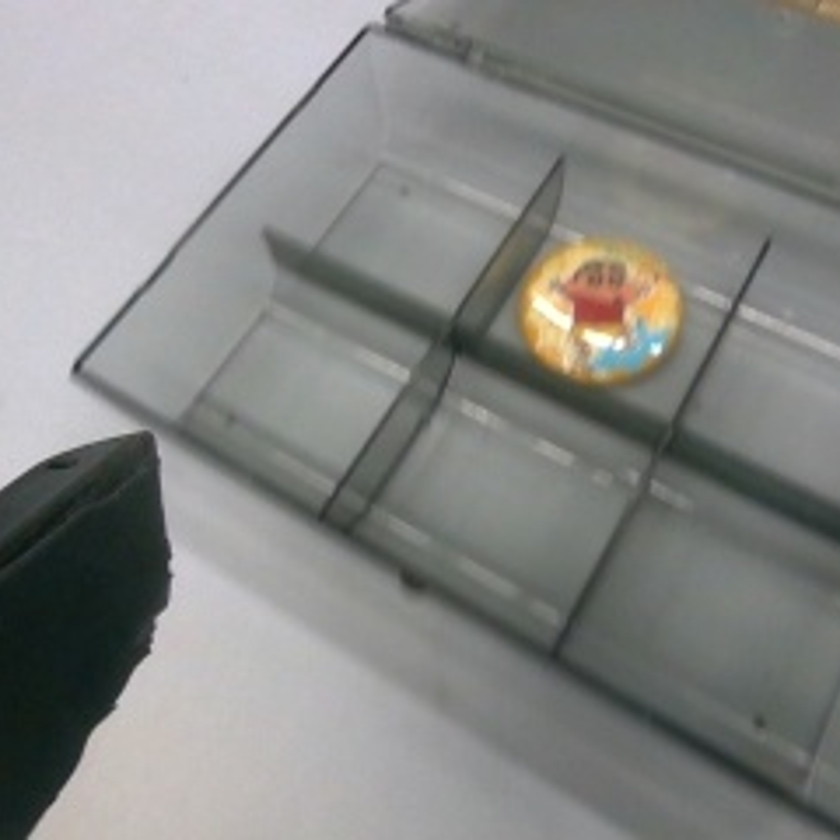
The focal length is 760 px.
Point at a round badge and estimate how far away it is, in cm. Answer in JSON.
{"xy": [600, 299], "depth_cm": 20.8}
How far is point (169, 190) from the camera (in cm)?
24.5
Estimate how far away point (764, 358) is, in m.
0.203
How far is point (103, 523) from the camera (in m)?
0.073
